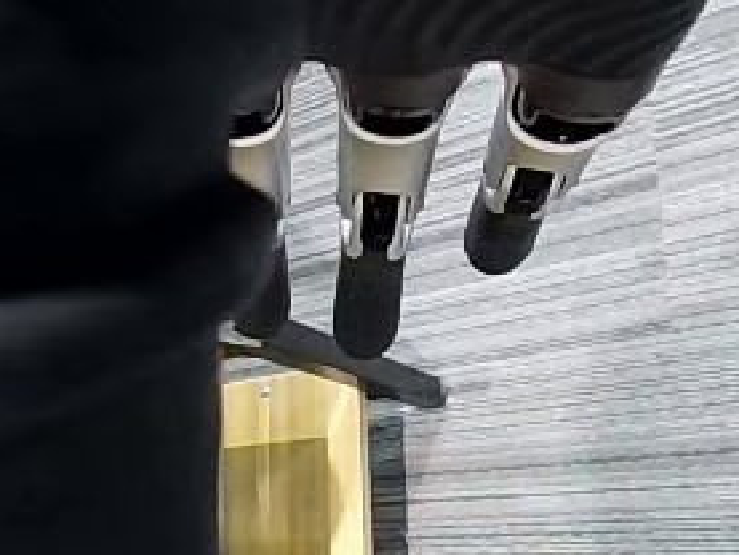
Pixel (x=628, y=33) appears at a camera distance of 3.6 in.
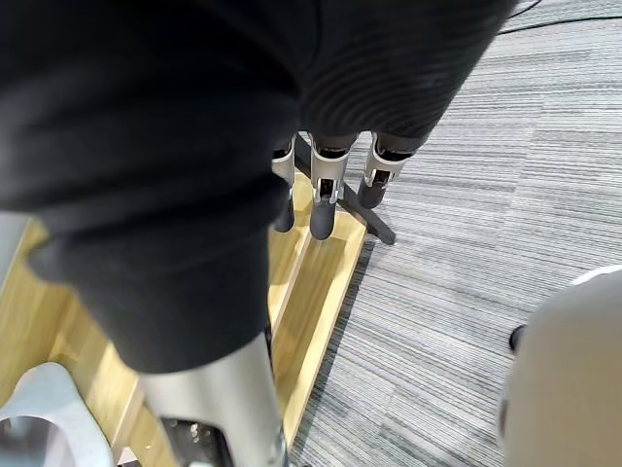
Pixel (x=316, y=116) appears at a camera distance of 2.9 in.
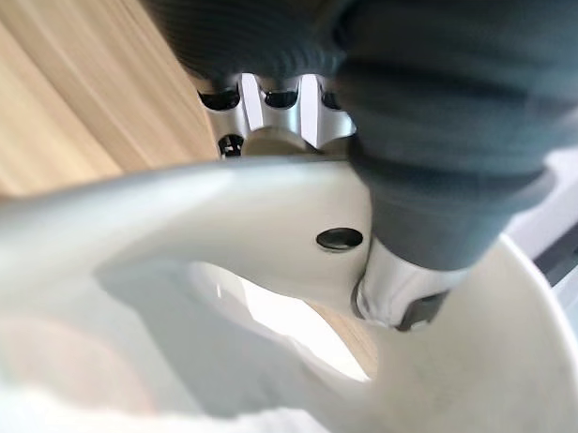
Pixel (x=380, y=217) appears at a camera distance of 2.6 in.
